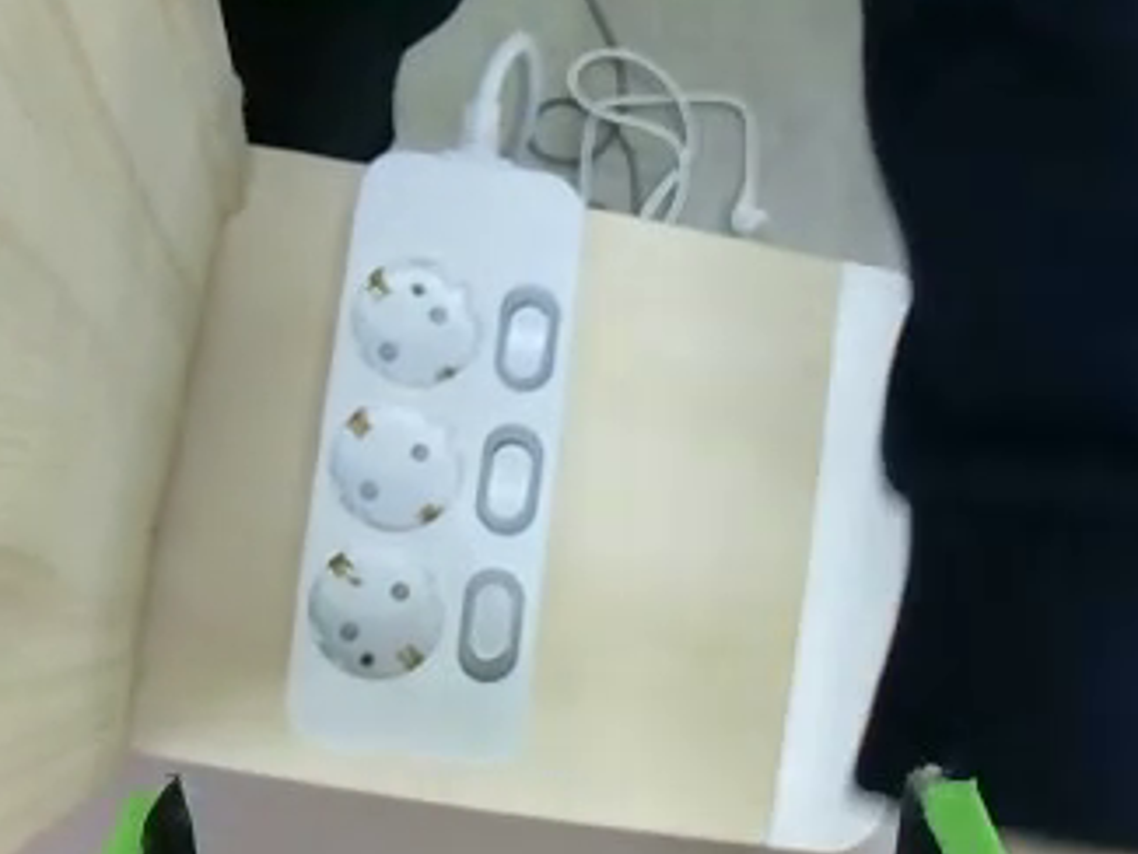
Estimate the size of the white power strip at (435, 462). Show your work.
Physical size ≈ 17.4 cm
Opposite edges: (401, 749), (472, 158)
Apparent size = sqrt((472 - 401)^2 + (749 - 158)^2) = 595 px
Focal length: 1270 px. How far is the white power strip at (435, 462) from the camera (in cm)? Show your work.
Distance = focal length * physical size / apparent size = 1270 * 17.4 / 595 = 37.1 cm
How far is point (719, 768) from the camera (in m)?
0.401
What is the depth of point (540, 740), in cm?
39.5
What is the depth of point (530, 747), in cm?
39.4
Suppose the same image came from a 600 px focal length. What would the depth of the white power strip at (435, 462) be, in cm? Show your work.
Distance = focal length * physical size / apparent size = 600 * 17.4 / 595 = 17.5 cm
